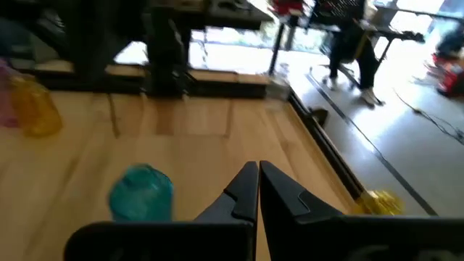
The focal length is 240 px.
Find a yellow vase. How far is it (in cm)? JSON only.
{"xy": [39, 119], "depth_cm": 44.3}
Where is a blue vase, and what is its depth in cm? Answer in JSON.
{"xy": [141, 195], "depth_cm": 21.7}
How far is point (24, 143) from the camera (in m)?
0.433
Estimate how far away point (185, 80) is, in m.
0.652
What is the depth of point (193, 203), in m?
0.335
